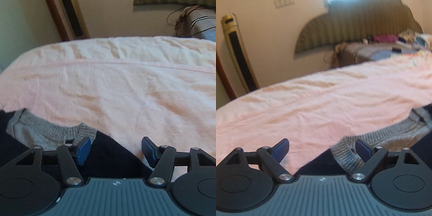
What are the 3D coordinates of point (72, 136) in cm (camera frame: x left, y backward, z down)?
(5.1, -19.6, 4.0)

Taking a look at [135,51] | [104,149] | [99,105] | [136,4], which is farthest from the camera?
[136,4]

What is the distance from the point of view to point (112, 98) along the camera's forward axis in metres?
0.228

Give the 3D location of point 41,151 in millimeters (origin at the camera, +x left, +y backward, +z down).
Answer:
(44, -84, 29)

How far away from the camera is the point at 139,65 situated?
269 mm

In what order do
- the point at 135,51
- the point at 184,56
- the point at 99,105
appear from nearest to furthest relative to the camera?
the point at 99,105
the point at 184,56
the point at 135,51

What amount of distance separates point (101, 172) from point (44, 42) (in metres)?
1.307

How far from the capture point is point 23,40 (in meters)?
0.889

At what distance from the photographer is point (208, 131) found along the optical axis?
0.476 ft

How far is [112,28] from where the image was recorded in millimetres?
1068

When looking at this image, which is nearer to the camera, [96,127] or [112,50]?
[96,127]

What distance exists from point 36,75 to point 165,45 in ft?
1.179

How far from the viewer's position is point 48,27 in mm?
1119

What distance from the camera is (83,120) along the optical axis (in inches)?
8.39

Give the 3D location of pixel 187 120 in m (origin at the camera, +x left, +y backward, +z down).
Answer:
(-0.104, -0.166, 0.017)

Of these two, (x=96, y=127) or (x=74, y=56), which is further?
(x=74, y=56)

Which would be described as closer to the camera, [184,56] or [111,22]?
[184,56]

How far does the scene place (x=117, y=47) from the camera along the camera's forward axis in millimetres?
342

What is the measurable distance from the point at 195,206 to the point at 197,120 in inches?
6.00

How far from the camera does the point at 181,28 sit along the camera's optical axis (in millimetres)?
724

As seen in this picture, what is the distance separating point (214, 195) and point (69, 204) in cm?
5.8

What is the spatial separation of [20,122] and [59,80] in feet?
0.426

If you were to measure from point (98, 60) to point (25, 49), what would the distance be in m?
0.948
